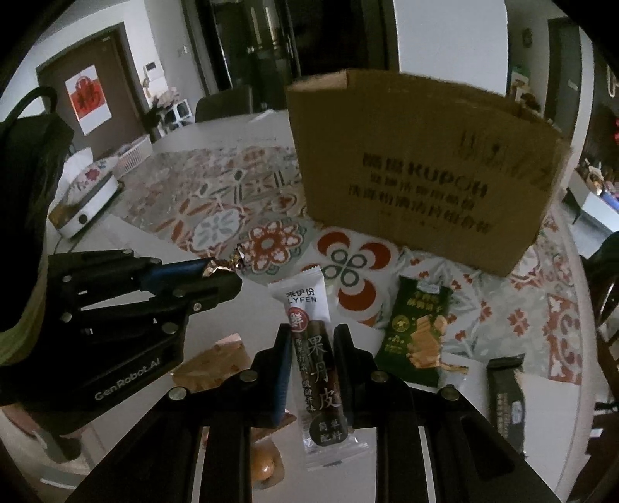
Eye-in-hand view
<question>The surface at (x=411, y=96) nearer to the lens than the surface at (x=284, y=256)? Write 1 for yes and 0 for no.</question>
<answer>1</answer>
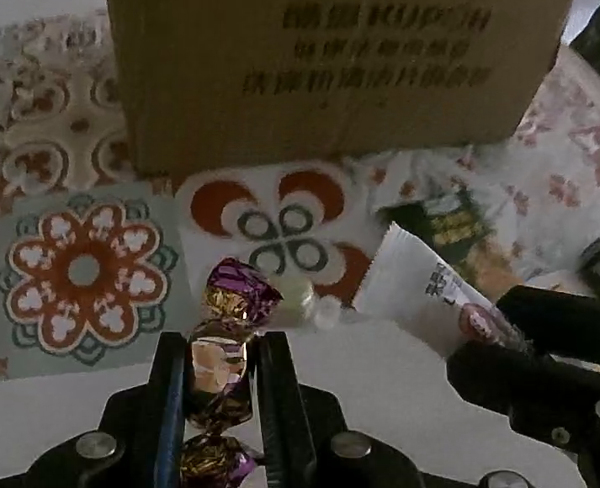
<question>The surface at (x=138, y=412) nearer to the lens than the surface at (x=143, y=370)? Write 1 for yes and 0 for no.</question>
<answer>1</answer>
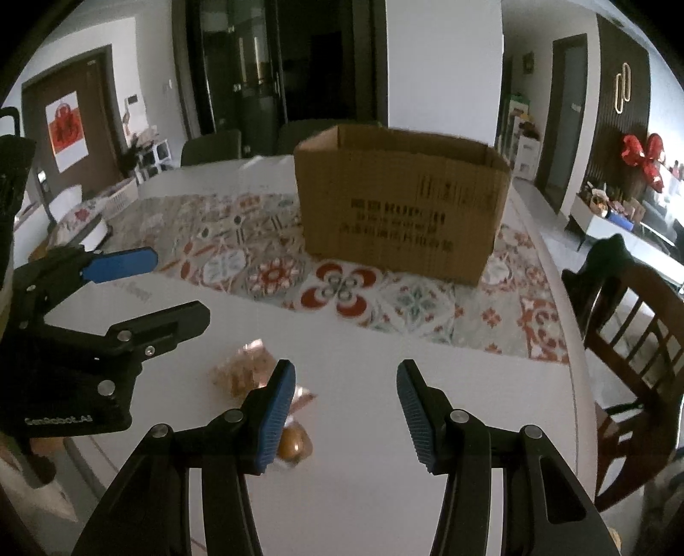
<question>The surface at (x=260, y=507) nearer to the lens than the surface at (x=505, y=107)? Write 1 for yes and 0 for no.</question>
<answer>1</answer>
